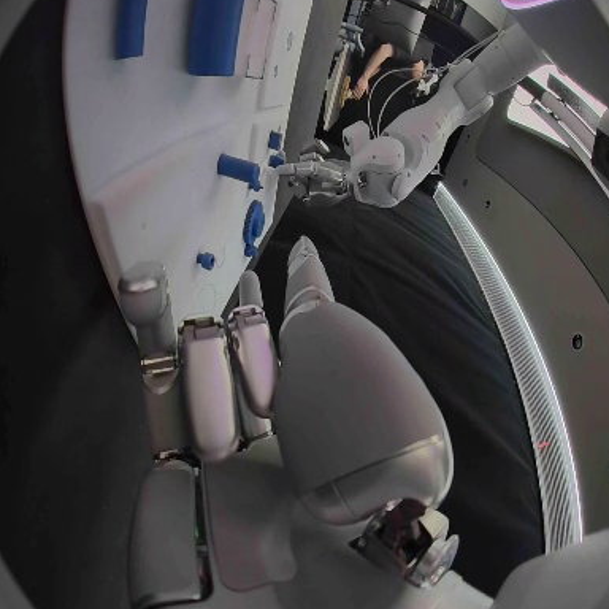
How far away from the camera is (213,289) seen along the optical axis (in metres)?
0.264

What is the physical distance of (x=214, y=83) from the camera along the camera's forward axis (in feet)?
0.435

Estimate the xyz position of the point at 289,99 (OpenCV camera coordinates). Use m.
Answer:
(-0.028, -0.289, 0.309)

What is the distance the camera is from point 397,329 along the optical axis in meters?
0.940

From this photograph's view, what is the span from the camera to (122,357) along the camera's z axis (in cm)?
13.0

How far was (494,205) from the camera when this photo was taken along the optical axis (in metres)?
1.793

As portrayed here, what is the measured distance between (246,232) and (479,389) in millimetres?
1245

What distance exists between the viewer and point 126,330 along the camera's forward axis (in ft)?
0.426

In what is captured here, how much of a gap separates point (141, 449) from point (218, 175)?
0.747 feet

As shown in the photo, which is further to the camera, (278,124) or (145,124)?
(278,124)

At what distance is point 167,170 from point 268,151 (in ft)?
0.736

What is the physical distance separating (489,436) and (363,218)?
1.421m

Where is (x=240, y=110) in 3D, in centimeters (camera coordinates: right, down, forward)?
(-6.9, -16.6, 18.7)

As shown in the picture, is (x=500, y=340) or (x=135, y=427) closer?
(x=135, y=427)

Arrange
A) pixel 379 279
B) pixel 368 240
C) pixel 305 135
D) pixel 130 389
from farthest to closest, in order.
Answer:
pixel 368 240, pixel 379 279, pixel 305 135, pixel 130 389

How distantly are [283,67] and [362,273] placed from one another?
3.118 feet

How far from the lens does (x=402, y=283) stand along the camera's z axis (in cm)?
119.0

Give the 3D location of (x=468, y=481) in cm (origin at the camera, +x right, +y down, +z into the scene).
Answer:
(63.9, 55.8, 57.4)

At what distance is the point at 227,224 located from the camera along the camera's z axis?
0.241m

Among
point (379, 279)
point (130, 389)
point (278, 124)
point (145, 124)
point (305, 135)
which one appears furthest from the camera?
point (379, 279)

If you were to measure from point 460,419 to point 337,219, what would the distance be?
1.188 metres

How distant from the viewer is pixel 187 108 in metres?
0.118

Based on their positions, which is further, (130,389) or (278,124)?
(278,124)
